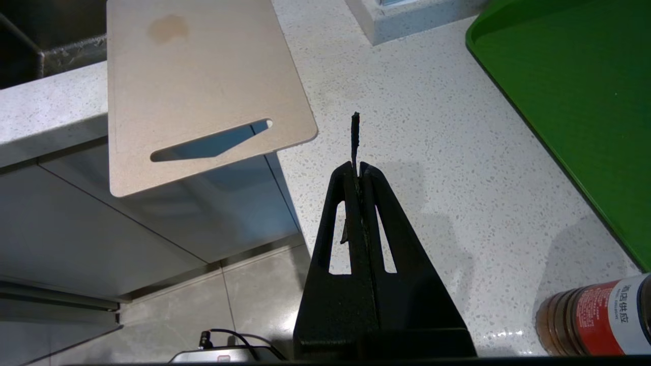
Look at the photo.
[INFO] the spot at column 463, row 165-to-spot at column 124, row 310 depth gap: 751 millimeters
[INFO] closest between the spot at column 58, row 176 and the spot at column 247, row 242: the spot at column 58, row 176
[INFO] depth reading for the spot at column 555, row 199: 340 millimeters
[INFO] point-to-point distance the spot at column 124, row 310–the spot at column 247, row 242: 547 millimeters
